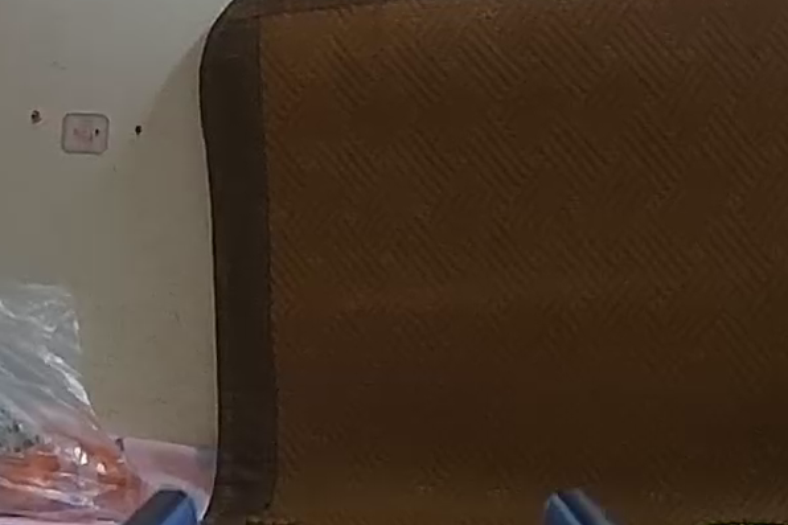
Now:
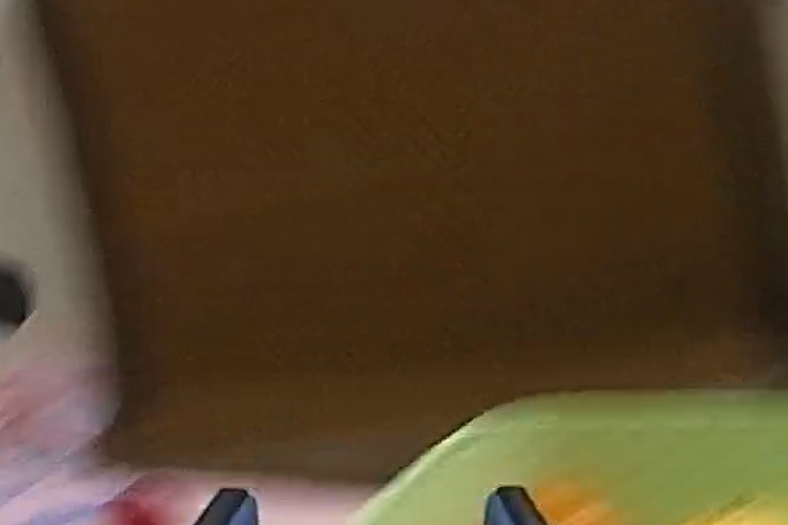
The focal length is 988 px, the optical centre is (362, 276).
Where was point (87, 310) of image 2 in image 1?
[200, 385]
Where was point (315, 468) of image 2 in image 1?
out of view
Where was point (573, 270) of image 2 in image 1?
[727, 415]
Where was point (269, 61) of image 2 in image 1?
[461, 172]
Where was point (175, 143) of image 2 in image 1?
[346, 236]
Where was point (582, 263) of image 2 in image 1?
[737, 410]
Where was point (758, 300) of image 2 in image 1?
out of view
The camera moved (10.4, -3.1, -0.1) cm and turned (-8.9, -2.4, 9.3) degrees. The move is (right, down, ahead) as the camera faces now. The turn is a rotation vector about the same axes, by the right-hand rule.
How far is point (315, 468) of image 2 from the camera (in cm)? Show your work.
Match in image 1: out of view, so can't triangulate
Depth: about 45.5 cm
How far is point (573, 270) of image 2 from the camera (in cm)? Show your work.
Match in image 1: (727, 415)
Lens distortion: too large to triangulate
Depth: about 45.9 cm
